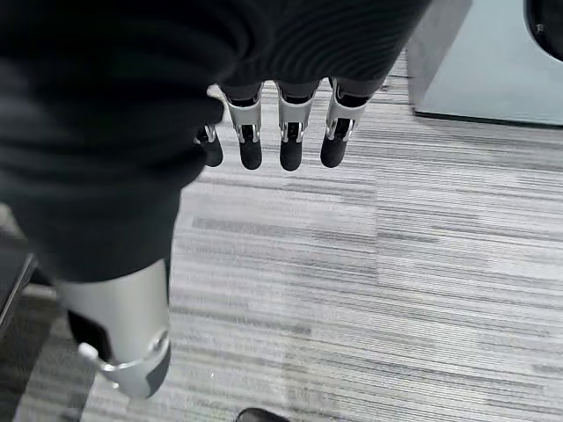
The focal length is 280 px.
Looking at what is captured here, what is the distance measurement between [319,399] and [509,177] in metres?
0.670

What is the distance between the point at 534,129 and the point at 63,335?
1232mm

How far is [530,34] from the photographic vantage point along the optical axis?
518 mm

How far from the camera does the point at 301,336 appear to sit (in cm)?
55.4

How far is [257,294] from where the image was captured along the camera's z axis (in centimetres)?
59.3

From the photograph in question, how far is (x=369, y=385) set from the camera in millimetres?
512

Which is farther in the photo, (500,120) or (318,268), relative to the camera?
(500,120)

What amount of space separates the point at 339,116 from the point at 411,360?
1.784 ft

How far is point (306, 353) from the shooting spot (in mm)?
540

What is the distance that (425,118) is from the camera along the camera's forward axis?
754 millimetres

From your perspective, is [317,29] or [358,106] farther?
[358,106]

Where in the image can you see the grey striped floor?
(422,265)

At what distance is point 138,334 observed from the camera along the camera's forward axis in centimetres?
7.0

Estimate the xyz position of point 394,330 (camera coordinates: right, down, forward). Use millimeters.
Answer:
(252, 211, 546)

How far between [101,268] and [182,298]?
1.926ft

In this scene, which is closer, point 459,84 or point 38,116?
point 38,116

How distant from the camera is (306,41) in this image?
0.074 metres

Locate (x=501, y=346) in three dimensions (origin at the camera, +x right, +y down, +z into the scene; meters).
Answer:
(0.441, 0.233, 0.516)
